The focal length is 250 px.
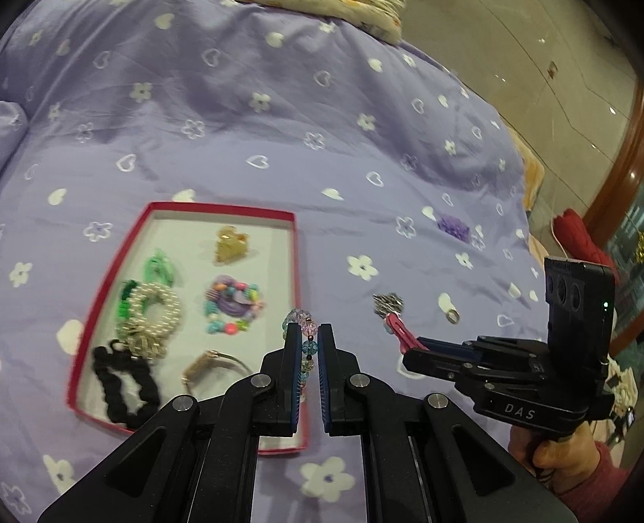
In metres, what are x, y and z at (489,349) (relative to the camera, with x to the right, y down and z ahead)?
(0.140, 0.072, 0.169)

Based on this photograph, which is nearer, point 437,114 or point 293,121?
point 293,121

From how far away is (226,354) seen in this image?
0.203 metres

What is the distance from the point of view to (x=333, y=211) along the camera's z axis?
1.331 feet

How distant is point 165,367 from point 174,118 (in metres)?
0.422

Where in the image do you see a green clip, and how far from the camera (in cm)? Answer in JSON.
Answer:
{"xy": [159, 263], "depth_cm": 24.7}

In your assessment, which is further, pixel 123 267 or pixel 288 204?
pixel 288 204

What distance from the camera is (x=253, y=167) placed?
0.407 m

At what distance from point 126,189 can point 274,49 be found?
0.391 metres

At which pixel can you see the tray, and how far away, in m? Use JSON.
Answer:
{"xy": [221, 207], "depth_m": 0.325}

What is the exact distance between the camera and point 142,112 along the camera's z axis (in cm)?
32.3

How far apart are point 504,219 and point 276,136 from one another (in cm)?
73.8

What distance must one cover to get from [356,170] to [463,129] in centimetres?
39.1

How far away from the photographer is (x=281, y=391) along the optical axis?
0.247 ft

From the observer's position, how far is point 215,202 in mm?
355

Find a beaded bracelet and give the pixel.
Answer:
(303, 325)

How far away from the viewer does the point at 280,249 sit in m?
0.331

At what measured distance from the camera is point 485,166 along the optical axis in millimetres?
619

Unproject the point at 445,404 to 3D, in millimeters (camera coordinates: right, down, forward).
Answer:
(39, 44, 63)

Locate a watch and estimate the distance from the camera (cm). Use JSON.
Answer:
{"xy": [212, 365], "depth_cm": 20.5}

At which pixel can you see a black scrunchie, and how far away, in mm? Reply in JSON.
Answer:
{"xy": [122, 383], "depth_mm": 153}

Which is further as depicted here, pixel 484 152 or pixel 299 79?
pixel 484 152
